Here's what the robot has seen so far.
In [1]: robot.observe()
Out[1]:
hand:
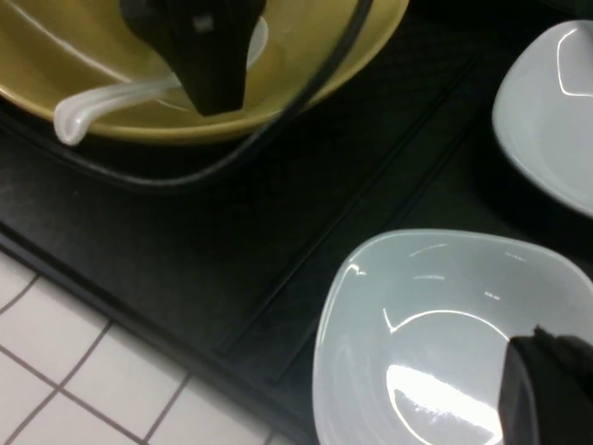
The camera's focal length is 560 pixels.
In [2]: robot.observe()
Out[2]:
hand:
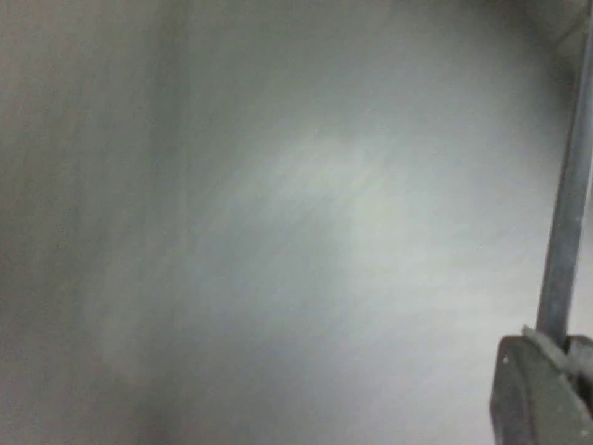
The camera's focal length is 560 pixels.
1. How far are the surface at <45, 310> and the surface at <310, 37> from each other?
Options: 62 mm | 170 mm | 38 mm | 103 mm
170 mm
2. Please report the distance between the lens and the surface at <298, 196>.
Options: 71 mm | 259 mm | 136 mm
259 mm
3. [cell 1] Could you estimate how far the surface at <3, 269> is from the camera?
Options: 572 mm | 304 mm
304 mm
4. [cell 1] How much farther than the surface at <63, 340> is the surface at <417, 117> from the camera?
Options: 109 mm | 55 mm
55 mm
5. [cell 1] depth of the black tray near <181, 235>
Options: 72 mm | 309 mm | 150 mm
309 mm
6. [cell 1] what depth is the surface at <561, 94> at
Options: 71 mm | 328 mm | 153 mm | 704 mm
328 mm
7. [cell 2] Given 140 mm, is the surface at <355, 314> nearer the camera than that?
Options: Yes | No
No
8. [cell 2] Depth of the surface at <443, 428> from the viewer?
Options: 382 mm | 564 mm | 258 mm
258 mm
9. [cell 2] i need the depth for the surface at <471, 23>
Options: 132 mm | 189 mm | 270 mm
270 mm
